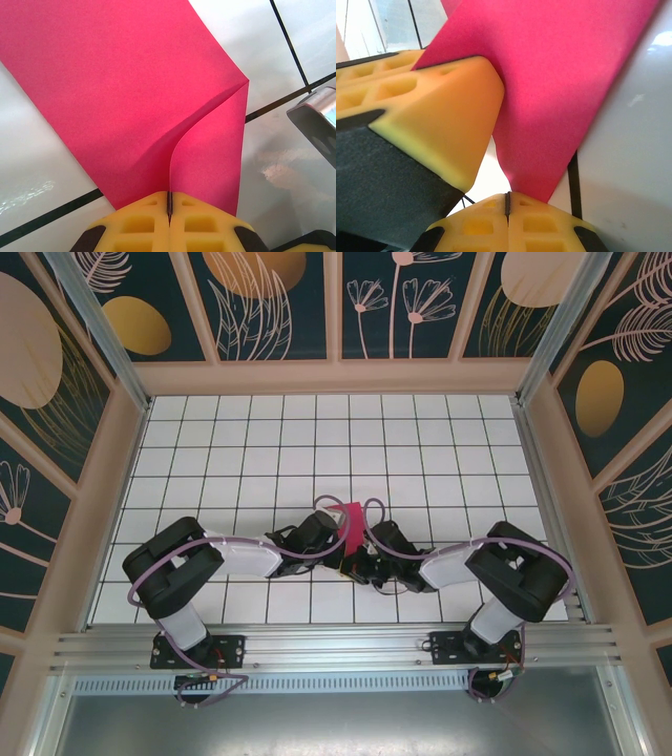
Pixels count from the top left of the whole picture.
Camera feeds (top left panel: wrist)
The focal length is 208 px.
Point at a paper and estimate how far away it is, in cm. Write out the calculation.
Location: (131, 89)
Endpoints: (37, 107), (245, 107)
Size in the image = 245 − 37 = 208 px
Real size ≈ 10.5 cm
Distance = focal length × real size / size in the image = 208 × 10.5 / 208 = 10.5 cm
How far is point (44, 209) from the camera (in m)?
0.080
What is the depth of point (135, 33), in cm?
10.3
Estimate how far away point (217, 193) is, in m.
0.104
